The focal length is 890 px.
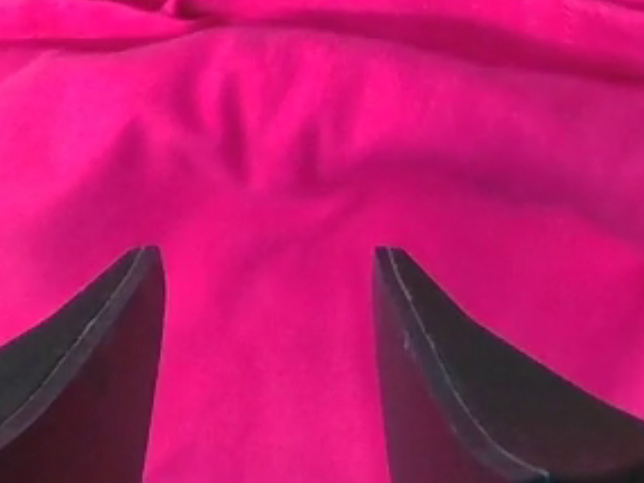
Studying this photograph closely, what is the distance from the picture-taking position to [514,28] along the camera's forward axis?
182 millimetres

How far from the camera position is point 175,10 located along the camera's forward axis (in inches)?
7.99

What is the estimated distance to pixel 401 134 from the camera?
0.170m

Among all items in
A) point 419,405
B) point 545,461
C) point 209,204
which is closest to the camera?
point 545,461

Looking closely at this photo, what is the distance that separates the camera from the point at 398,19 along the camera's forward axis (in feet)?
0.633

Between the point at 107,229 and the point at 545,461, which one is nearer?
the point at 545,461

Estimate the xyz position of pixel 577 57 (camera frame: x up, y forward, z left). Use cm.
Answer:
(3.7, 17.7, -5.1)

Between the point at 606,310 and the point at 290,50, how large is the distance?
0.084m

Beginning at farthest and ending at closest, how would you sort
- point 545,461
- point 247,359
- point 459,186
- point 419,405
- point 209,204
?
point 247,359
point 209,204
point 459,186
point 419,405
point 545,461

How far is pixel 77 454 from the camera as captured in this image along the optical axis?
0.096 m

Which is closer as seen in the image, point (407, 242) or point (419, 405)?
point (419, 405)

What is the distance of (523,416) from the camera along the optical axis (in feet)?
0.266

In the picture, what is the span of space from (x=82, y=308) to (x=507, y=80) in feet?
0.296

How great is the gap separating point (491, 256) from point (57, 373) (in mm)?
119

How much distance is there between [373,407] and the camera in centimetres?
21.9

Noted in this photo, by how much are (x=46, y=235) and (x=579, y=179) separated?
0.113 metres

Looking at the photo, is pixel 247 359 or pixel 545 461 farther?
pixel 247 359

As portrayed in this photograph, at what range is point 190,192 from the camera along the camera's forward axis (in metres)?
0.197

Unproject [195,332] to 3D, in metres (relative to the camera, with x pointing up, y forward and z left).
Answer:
(-0.023, 0.225, 0.032)

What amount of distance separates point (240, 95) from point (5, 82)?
5.6 centimetres

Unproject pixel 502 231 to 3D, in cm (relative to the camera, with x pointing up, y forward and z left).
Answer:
(0.2, 19.0, -3.8)

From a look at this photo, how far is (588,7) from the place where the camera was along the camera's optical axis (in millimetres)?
171

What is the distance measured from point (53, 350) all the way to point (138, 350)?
0.027 metres
